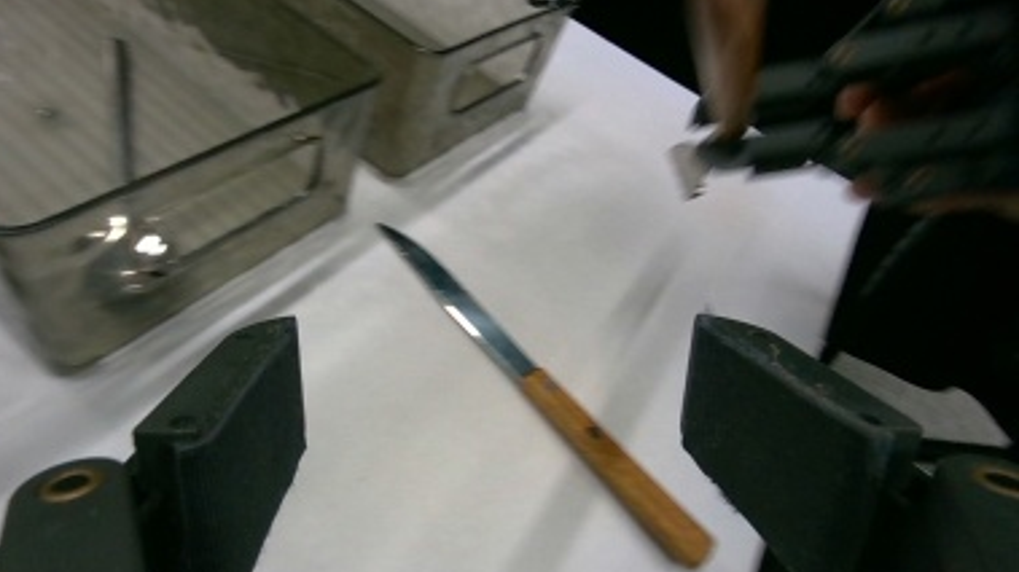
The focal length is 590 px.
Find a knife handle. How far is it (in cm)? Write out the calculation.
Pixel: (684, 541)
Edges: (528, 377), (703, 560)
Apparent size = sqrt((703 - 528)**2 + (560 - 377)**2) = 253 px
Actual size ~ 9.6 cm
Depth = focal length * actual size / apparent size = 590 * 9.6 / 253 = 22.4 cm
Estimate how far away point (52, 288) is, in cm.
17.2
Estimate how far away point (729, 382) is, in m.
0.09
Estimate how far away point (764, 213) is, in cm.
41.1
